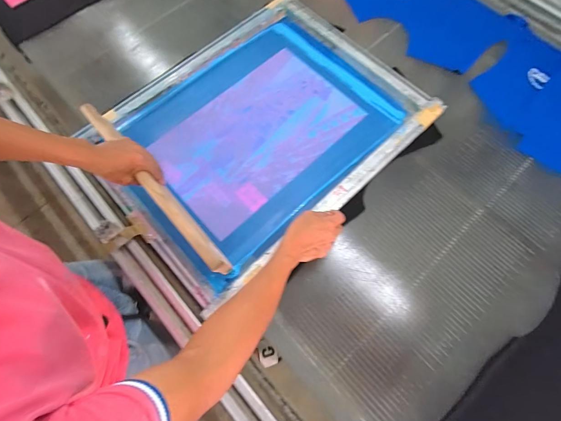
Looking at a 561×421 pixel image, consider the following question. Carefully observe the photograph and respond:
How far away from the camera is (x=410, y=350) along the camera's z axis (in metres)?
0.568

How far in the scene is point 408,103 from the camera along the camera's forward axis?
0.739 metres

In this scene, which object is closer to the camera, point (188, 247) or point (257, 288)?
point (257, 288)

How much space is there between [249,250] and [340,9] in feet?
2.379

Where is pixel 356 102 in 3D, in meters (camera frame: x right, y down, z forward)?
(0.197, -0.278, 0.755)

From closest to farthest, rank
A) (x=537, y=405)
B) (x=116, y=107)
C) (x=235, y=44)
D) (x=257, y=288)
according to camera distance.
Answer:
1. (x=257, y=288)
2. (x=537, y=405)
3. (x=116, y=107)
4. (x=235, y=44)

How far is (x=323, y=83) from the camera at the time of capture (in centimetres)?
77.4

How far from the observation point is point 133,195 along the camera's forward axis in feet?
2.128

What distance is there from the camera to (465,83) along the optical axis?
78.7 cm

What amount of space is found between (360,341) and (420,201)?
0.339m

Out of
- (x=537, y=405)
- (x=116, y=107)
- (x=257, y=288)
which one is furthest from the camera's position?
(x=116, y=107)

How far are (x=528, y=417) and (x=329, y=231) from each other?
1.578 ft

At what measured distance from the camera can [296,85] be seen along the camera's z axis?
30.36 inches

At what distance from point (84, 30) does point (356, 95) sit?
783 millimetres

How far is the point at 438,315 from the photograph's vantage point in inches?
23.04

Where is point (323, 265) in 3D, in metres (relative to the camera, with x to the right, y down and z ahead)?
(0.093, 0.117, 0.624)

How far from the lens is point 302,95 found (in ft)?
2.511

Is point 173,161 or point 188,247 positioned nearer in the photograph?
point 188,247

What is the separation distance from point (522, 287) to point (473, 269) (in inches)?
3.81

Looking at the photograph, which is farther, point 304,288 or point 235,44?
point 235,44

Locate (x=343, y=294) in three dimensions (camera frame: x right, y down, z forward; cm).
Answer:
(13.2, 17.5, 60.5)

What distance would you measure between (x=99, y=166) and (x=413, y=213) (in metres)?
0.640

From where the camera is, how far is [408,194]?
0.675 meters
